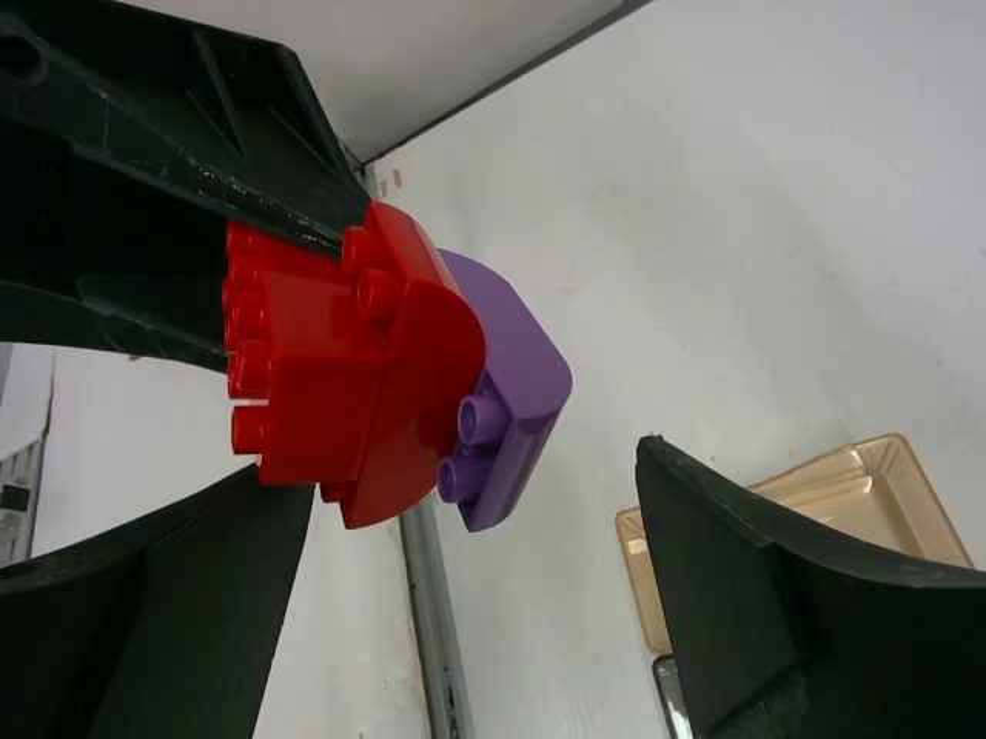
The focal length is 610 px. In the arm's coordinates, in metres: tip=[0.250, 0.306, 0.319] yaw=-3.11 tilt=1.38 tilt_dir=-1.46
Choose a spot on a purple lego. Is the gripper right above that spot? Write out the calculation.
Purple lego: at (501, 387)
Where the gripper would land: (474, 452)
Offset right in the picture ≈ 0.022 m
Offset up in the picture ≈ -0.003 m
Picture right, in the arm's axes = (cos(yaw), sin(yaw)) = (cos(-3.11), sin(-3.11)) = (-1.000, -0.032)
Picture up, in the arm's axes = (-sin(yaw), cos(yaw)) = (0.032, -1.000)
Move = offset right * picture right + offset up * picture up = 0.022 * (-1.000, -0.032) + (-0.003) * (0.032, -1.000) = (-0.022, 0.002) m
New position = tip + move = (0.250, 0.306) + (-0.022, 0.002) = (0.228, 0.308) m
Distance to move = sqrt((-0.022)^2 + 0.002^2) = 0.022 m
Lined up (within 0.02 m)? 0.022 >= 0.02, so no
